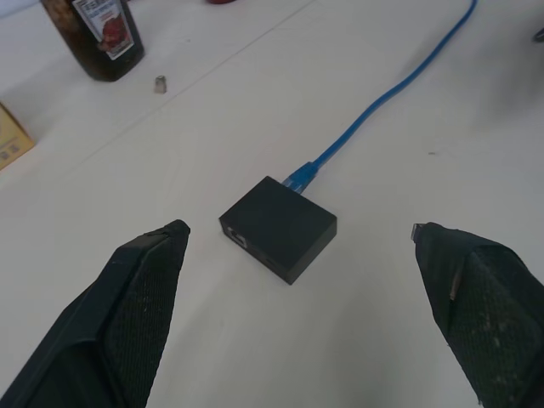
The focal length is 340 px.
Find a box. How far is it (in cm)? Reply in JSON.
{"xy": [279, 226], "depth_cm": 19.3}
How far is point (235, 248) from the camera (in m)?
0.210
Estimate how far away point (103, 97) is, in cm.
33.5
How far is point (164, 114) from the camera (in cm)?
30.5
